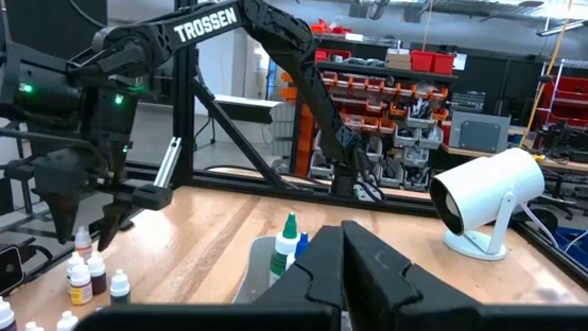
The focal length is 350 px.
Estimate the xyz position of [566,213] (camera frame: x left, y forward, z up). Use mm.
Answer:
(-2687, 3263, -475)

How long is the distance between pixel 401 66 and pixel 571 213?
253.0 centimetres

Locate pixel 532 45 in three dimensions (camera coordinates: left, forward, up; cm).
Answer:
(-276.6, 390.7, 139.9)

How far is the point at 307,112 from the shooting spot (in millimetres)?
2599

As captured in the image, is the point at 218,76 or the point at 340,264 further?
the point at 218,76

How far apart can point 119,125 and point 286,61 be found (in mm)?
284

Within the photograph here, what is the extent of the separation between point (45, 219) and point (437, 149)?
2685mm

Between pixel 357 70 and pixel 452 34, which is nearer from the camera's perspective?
pixel 357 70

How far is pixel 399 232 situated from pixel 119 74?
505mm

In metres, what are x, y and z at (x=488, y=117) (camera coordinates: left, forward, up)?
(-1.221, 2.117, 0.303)

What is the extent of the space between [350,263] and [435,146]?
2.274m

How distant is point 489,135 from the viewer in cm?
211.3

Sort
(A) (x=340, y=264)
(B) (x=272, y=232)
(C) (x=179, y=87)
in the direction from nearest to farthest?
(A) (x=340, y=264)
(B) (x=272, y=232)
(C) (x=179, y=87)

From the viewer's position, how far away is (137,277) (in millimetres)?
429

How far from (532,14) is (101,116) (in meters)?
4.767

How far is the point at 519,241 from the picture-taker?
2.065 ft

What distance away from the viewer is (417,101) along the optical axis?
7.046ft

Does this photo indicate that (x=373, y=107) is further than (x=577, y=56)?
No

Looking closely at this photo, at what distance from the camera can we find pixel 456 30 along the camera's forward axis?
4.116 m

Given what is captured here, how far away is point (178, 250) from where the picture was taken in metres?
0.501

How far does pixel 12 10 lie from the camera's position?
6.960ft

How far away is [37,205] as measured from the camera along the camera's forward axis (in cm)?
256.2

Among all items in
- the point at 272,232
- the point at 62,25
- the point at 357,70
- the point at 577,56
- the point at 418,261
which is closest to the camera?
the point at 418,261
